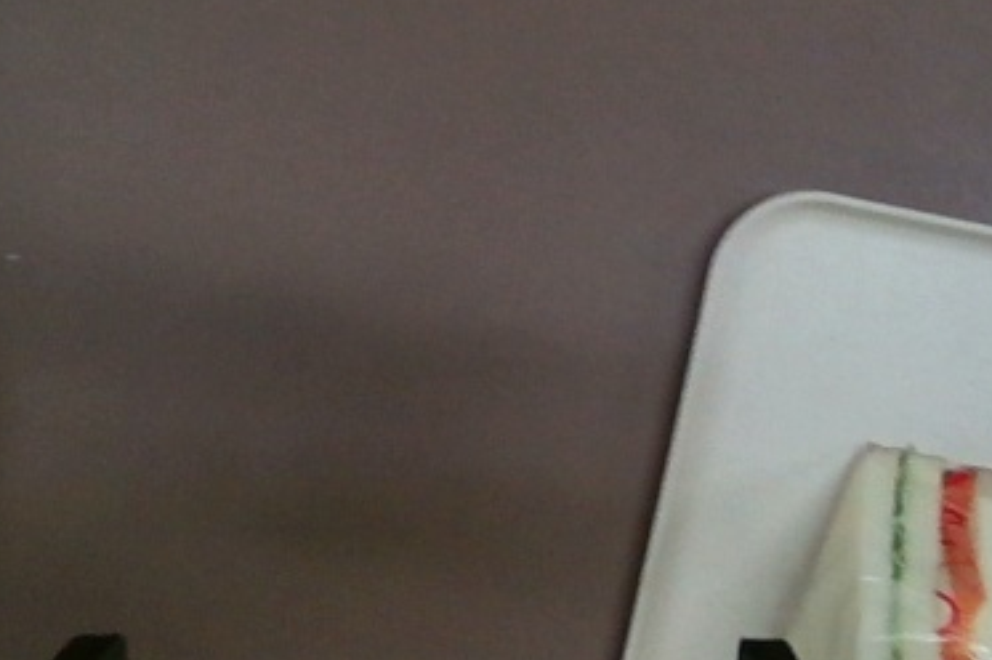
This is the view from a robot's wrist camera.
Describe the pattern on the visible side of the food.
Green and red stripes between pale layers
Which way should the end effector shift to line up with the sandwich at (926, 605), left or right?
right
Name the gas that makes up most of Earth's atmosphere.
Nitrogen makes up most of Earth's atmosphere.
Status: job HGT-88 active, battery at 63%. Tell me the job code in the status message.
The job code is HGT-88.
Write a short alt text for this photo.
A wrapped sandwich sits on a pale tray with rounded corners, on a plain brown surface.
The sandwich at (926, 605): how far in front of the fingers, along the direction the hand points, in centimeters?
15.3
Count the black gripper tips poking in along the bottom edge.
Two
